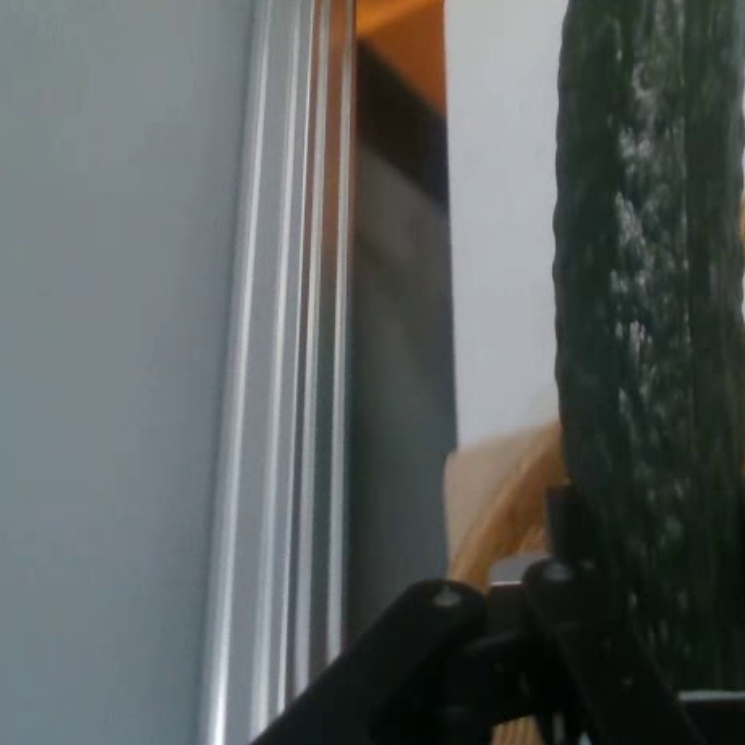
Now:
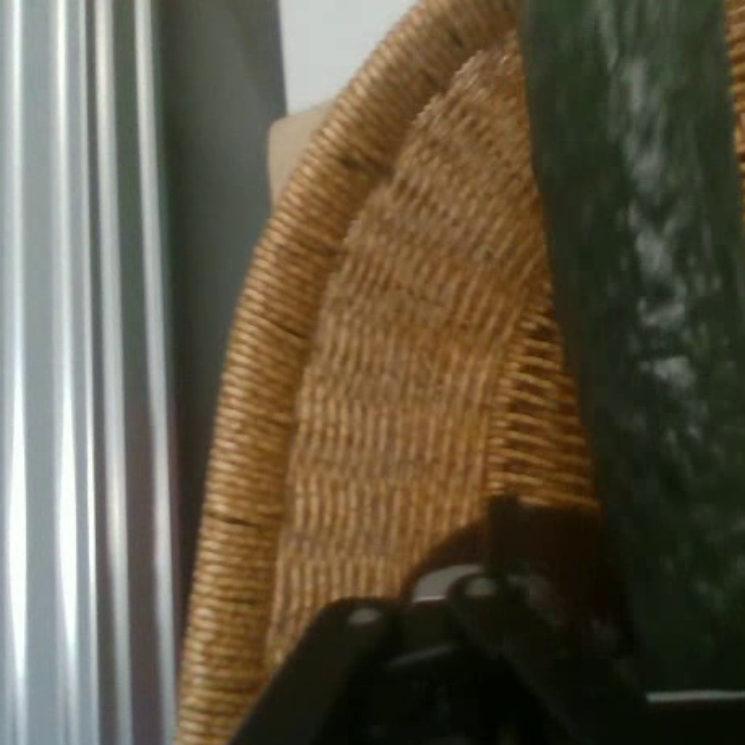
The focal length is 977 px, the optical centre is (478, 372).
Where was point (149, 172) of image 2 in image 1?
[339, 463]
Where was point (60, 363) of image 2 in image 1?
[259, 622]
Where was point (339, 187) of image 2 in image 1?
[505, 534]
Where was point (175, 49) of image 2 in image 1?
[364, 363]
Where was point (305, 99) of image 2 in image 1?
[474, 439]
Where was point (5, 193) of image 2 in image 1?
[229, 481]
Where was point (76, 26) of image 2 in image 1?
[294, 352]
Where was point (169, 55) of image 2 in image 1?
[359, 368]
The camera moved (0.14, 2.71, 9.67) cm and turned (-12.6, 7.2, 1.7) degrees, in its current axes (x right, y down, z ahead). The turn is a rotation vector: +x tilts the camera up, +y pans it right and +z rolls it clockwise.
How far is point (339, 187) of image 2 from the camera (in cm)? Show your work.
In image 1: (505, 534)
Lens distortion: small
Without the rotation = (505, 534) rotated by (12.6, -7.2, -1.7) degrees = (383, 319)
Shift in y = 319 - 187 = 132 px
Pixels from centre = 319 - 372 = -53 px
Depth = (focal length · move down - pixels from centre · move ahead) / shift = (977 · 2.71 - (-53) · 9.67) / 132 = (2647.67 - (-512.51)) / 132 = 3160.18 / 132 = 23.9 cm
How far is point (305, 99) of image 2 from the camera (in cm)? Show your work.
In image 1: (474, 439)
Lens distortion: small
Without the rotation = (474, 439) rotated by (12.6, -7.2, -1.7) degrees = (348, 224)
Shift in y = 224 - 99 = 125 px
Pixels from centre = 224 - 372 = -148 px
Depth = (focal length · move down - pixels from centre · move ahead) / shift = (977 · 2.71 - (-148) · 9.67) / 125 = (2647.67 - (-1431.16)) / 125 = 4078.83 / 125 = 32.6 cm
